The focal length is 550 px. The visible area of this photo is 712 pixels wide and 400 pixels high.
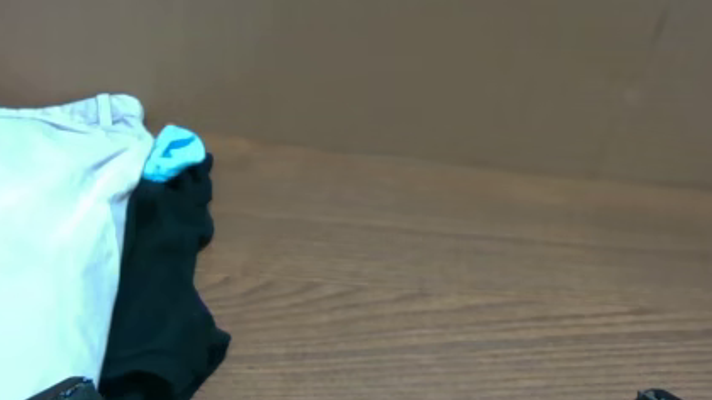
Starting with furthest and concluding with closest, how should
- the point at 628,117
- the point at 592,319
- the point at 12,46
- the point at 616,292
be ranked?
1. the point at 628,117
2. the point at 12,46
3. the point at 616,292
4. the point at 592,319

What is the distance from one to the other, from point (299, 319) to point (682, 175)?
1.790ft

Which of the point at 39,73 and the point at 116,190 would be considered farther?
the point at 39,73

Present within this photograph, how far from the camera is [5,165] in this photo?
0.385 metres

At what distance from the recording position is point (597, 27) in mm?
567

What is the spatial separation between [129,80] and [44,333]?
14.70 inches

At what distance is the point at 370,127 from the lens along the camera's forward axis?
0.616m

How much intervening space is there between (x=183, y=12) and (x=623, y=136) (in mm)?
500

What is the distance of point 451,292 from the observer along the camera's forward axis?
41.9cm

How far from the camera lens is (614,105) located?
0.614 metres

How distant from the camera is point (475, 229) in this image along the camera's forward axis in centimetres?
50.7

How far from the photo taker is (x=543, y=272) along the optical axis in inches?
18.13

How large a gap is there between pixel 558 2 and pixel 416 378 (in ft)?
1.352

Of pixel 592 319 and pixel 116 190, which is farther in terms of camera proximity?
pixel 592 319

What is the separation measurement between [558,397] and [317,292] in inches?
6.89

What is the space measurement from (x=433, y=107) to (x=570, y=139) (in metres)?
0.170

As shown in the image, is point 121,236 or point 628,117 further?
point 628,117

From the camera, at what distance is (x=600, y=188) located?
63.2 centimetres

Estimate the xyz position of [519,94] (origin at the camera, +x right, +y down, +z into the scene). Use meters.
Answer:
(0.180, -0.116, 0.602)

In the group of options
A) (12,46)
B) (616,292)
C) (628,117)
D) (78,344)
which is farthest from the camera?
(628,117)

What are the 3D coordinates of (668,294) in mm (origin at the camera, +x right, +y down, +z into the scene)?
(265, 80, 455)

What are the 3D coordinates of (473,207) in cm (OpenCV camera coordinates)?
(11.8, 0.8, 54.9)

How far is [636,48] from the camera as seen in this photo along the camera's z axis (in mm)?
580
